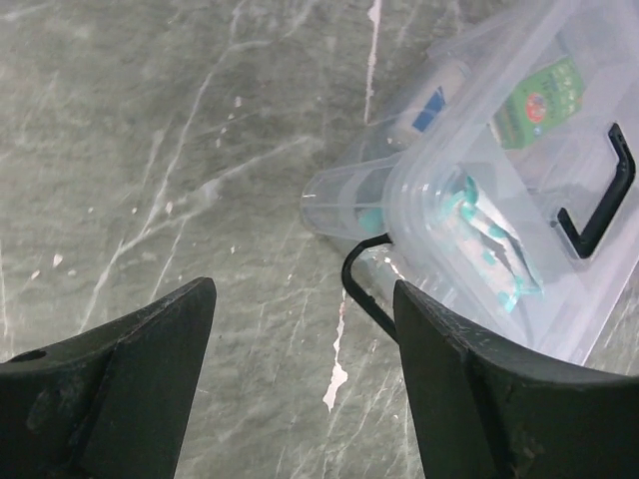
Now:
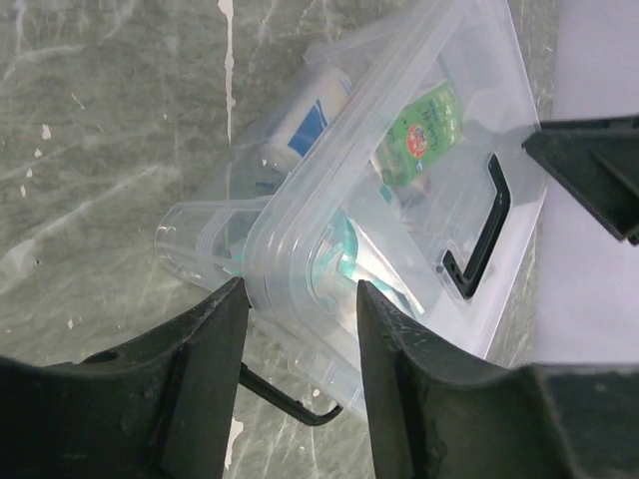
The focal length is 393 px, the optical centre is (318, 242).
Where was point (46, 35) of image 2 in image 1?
[248, 33]
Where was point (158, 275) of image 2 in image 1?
[297, 226]
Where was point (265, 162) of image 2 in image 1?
[390, 140]
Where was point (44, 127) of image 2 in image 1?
[237, 98]
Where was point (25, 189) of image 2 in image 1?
[219, 141]
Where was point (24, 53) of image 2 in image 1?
[234, 45]
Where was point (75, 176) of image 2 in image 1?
[251, 136]
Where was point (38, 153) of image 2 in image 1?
[231, 116]
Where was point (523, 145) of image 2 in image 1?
out of view
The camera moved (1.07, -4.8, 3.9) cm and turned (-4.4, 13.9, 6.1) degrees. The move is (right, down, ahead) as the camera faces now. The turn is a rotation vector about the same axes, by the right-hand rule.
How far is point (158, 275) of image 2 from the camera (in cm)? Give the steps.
Match in image 1: (297, 226)
Lens distortion: small
Without the rotation = (297, 226) rotated by (4.4, -13.9, -6.1) degrees = (194, 202)
Shift in y = 202 - 275 = -73 px
Pixels from centre = 202 - 242 = -40 px
Depth = (focal length * move down - pixels from centre * move ahead) / shift = (393 * (-4.8) - (-40) * 3.9) / (-73) = (-1886.4 - (-156)) / (-73) = -1730.4 / (-73) = 23.7 cm
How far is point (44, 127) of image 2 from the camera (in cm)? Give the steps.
Match in image 1: (237, 98)
Lens distortion: small
Without the rotation = (237, 98) rotated by (4.4, -13.9, -6.1) degrees = (106, 64)
Shift in y = 64 - 127 = -63 px
Pixels from centre = 64 - 242 = -178 px
Depth = (focal length * move down - pixels from centre * move ahead) / shift = (393 * (-4.8) - (-178) * 3.9) / (-63) = (-1886.4 - (-694.2)) / (-63) = -1192.2 / (-63) = 18.9 cm
